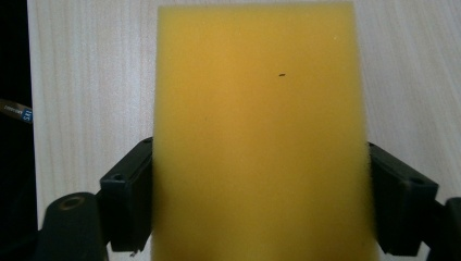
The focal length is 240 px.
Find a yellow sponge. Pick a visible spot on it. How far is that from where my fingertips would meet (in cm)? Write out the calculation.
Where the fingertips would meet: at (248, 144), depth ≈ 11.2 cm
Yellow sponge: at (261, 124), depth ≈ 6.7 cm
Ahead = object depth - fingertip depth = 6.7 - 11.2 = -4.5 cm
Right of the fingertips ≈ 0.0 cm
Down from the fingertips ≈ -0.8 cm
Distance = √(ahead² + right² + down²) = √((-4.5)² + 0.0² + (-0.8)²) = 4.6 cm
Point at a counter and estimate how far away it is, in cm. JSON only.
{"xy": [87, 82], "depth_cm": 11.6}
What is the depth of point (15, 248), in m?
0.186
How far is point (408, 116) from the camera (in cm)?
11.0
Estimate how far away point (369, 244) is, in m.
0.066
